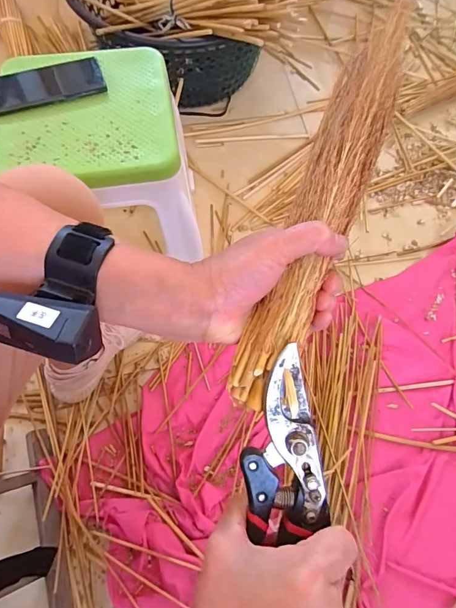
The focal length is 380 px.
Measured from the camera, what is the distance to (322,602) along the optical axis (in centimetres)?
20.2

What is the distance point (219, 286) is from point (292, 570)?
0.165 meters

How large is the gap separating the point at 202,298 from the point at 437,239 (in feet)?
2.654

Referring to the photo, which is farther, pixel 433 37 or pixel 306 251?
pixel 433 37

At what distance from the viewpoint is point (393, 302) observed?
80.2 centimetres

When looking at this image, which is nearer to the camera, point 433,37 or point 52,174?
point 52,174

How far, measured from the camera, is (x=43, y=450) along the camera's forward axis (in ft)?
2.116

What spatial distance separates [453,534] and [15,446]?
0.771 m

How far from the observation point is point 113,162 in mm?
497

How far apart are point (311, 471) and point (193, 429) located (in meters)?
0.474

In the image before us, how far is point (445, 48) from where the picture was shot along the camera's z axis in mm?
1105

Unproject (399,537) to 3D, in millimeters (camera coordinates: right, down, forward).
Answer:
(287, 390, 642)

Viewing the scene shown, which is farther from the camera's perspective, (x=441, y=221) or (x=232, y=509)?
(x=441, y=221)

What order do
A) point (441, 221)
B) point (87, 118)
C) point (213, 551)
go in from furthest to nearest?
point (441, 221), point (87, 118), point (213, 551)

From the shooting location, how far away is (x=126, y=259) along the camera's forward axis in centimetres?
25.1

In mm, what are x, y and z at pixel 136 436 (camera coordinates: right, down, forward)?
(-163, 235, 673)

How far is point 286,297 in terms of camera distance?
25.6 centimetres

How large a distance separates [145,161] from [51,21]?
0.911m

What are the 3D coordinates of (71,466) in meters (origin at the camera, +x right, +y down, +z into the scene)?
(-0.266, 0.276, 0.649)

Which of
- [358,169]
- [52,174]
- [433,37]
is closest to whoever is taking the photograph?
[358,169]

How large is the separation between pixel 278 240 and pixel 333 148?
88mm

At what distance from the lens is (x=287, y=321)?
254mm

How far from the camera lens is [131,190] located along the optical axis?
52.0 centimetres
